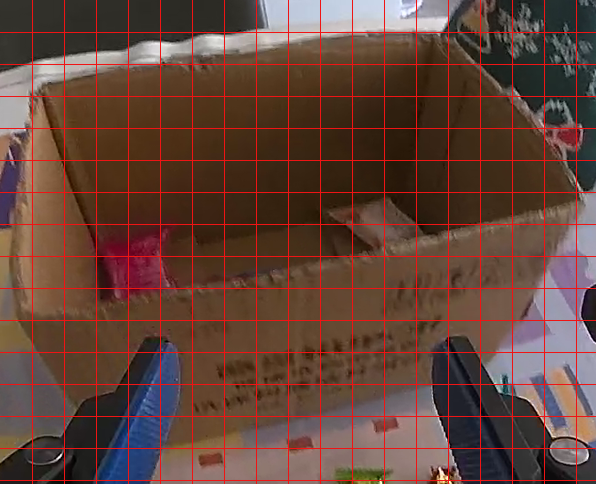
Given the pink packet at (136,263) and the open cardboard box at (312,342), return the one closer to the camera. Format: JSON {"answer": "open cardboard box"}
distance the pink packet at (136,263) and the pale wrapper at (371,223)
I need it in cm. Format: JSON {"answer_cm": 14.7}
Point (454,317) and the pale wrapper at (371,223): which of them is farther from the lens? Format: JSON {"answer": "pale wrapper at (371,223)"}
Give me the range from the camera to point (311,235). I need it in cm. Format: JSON {"answer_cm": 37.2}
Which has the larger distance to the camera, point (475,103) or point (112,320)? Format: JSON {"answer": "point (475,103)"}
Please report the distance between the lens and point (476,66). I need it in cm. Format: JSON {"answer_cm": 26.5}
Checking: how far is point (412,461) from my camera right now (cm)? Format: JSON {"answer_cm": 27.6}
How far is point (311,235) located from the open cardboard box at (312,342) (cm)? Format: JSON {"answer_cm": 15.9}
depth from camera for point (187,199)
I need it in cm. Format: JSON {"answer_cm": 33.2}
